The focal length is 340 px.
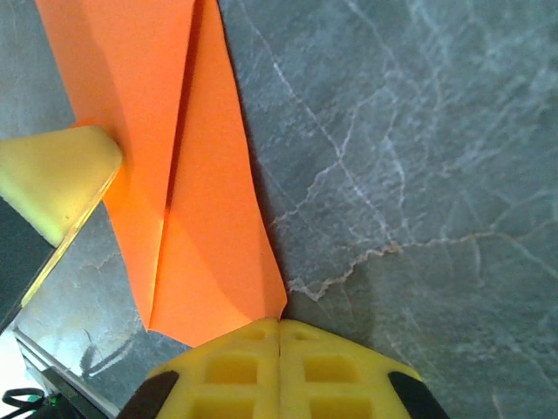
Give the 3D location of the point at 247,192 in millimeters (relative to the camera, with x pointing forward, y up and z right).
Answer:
(86, 4, -9)

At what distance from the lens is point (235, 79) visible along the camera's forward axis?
3.10 inches

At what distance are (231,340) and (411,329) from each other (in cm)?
3.9

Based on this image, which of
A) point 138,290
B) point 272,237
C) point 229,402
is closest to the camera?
point 229,402

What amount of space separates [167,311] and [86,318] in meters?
0.131

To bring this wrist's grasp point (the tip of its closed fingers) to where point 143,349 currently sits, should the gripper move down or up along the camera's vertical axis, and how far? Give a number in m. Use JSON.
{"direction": "down", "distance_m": 0.037}

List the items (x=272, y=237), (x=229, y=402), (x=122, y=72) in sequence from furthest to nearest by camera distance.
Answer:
(x=122, y=72)
(x=272, y=237)
(x=229, y=402)

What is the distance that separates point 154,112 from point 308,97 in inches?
2.24

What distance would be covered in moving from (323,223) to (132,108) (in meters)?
0.077

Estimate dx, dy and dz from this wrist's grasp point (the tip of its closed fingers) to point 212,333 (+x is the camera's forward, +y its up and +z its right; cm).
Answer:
(2.3, -0.8, -2.4)

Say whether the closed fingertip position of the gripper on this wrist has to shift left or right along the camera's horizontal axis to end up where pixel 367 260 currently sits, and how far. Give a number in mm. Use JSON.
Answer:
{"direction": "right", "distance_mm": 17}

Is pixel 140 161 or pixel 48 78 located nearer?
pixel 140 161

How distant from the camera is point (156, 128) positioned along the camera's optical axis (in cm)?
10.5

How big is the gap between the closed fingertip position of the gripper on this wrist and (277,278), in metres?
0.018

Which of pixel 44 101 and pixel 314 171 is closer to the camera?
pixel 314 171

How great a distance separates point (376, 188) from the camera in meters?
0.063

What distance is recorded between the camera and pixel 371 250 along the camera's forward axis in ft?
0.222

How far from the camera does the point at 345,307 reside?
7.6cm

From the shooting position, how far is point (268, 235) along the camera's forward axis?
0.086 metres

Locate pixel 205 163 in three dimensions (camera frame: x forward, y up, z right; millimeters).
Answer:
(94, 12, -21)

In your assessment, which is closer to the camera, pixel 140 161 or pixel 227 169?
pixel 227 169

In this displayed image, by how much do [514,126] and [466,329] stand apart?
0.035 m

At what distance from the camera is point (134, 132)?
0.374 ft

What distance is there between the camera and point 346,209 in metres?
0.069

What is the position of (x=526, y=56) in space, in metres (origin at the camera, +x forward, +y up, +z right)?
(0.044, 0.020, 0.032)

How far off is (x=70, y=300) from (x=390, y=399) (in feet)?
0.840

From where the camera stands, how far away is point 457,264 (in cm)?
5.7
